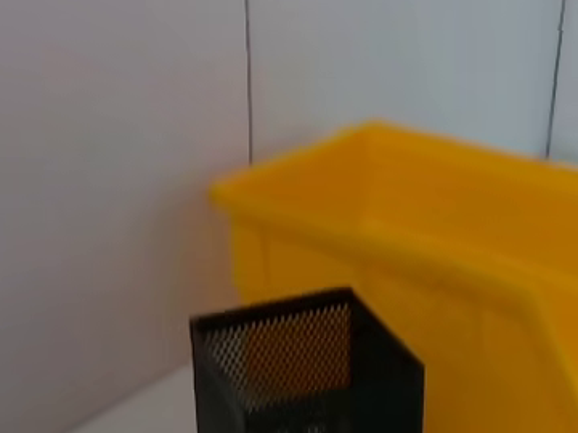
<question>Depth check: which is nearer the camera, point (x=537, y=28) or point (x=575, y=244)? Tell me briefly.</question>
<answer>The nearer one is point (x=575, y=244).</answer>
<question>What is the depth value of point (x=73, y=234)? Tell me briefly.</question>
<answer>0.485 m or so.</answer>
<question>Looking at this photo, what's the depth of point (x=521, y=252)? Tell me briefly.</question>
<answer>Somewhere near 0.543 m.</answer>
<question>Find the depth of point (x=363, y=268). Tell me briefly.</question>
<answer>Point (x=363, y=268) sits about 0.454 m away.</answer>
